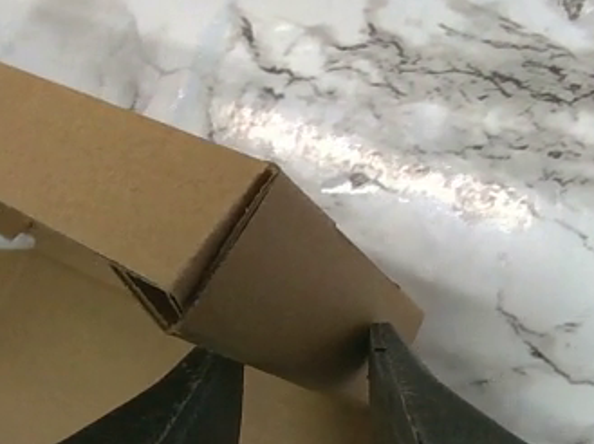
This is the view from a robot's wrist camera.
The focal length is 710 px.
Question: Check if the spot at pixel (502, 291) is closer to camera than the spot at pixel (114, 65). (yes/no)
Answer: Yes.

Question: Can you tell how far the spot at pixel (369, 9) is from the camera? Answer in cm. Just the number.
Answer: 20

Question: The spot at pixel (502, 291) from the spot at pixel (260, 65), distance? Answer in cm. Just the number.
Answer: 9

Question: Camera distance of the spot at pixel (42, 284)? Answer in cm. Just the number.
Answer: 22

